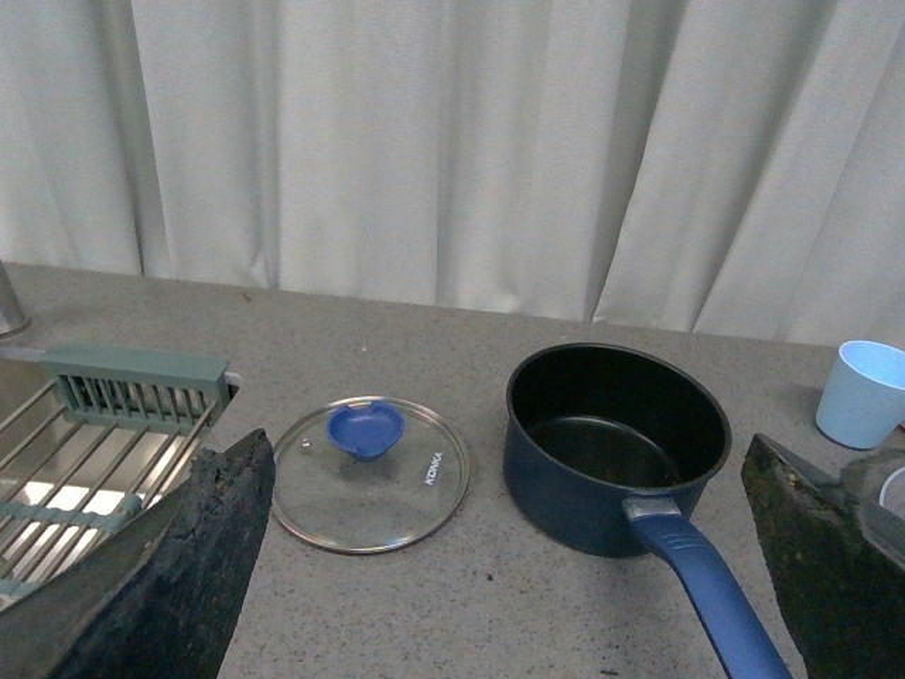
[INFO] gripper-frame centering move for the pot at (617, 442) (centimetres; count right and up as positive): (14.4, -26.9)
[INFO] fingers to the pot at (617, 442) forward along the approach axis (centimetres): 33.0
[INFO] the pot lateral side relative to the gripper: right
